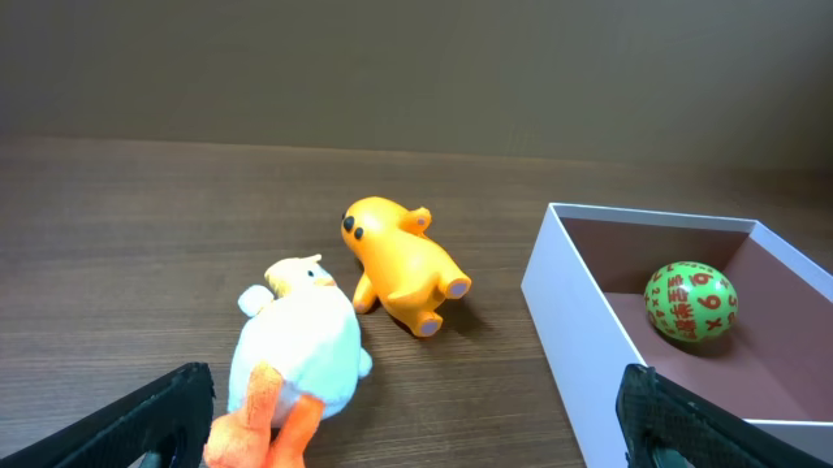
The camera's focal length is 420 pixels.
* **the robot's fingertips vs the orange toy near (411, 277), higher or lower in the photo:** lower
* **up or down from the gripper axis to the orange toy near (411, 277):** down
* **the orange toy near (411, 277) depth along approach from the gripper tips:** 8 inches
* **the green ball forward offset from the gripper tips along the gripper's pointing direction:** 8 inches
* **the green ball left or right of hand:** right
